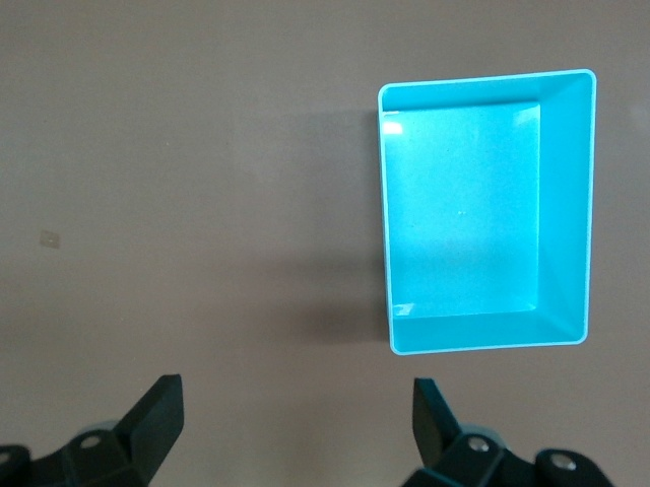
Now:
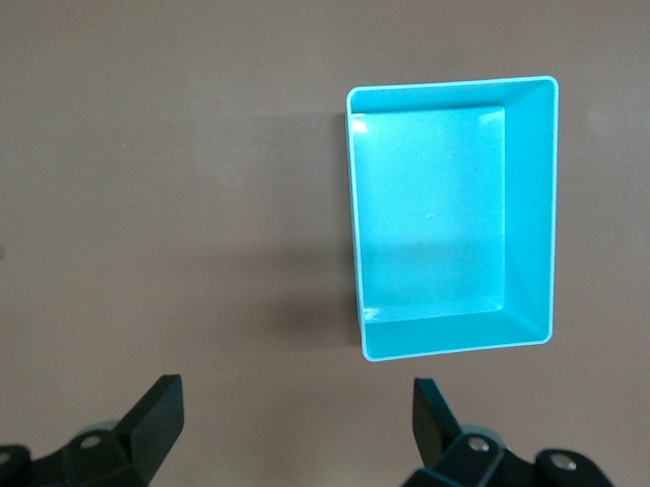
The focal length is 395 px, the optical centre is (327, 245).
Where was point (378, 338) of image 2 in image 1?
[406, 333]
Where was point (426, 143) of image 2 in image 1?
[458, 140]
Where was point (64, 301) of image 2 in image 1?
[108, 290]
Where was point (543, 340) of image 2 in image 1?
[578, 340]
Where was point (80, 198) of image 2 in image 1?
[125, 192]
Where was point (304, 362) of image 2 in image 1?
[333, 356]
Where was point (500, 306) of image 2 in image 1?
[533, 306]
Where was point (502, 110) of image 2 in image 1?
[537, 105]
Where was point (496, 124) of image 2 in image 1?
[531, 120]
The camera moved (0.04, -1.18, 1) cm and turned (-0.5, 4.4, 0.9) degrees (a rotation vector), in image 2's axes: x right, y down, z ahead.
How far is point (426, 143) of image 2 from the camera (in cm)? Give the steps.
In image 1: (458, 140)
Lens distortion: small
With the camera's turn undone = (458, 140) rotated by (0.5, -4.4, -0.9) degrees = (424, 137)
Parallax in y = 137 - 143 = -6 px, too small to triangulate
Estimated depth ≈ 54.3 cm
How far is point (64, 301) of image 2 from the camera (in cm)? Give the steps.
In image 1: (108, 290)
Lens distortion: small
With the camera's turn undone = (108, 290) rotated by (0.5, -4.4, -0.9) degrees = (68, 292)
Parallax in y = 292 - 301 = -9 px, too small to triangulate
Estimated depth ≈ 54.3 cm
